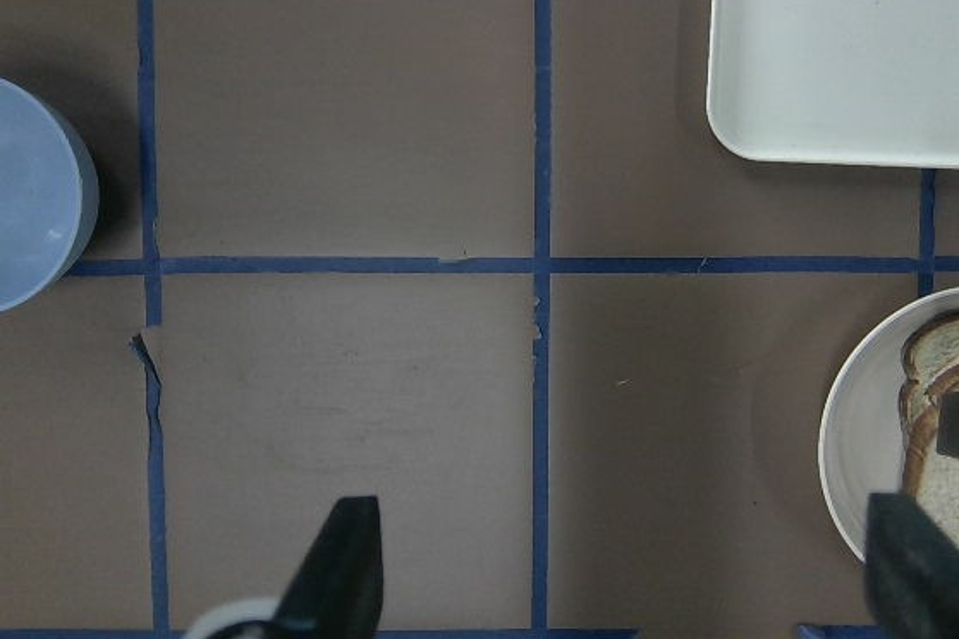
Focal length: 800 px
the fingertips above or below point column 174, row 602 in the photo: above
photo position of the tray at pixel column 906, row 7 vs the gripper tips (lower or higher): higher
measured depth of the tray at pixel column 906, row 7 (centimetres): 49
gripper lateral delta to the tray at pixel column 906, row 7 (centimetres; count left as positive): -20
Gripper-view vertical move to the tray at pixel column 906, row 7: up
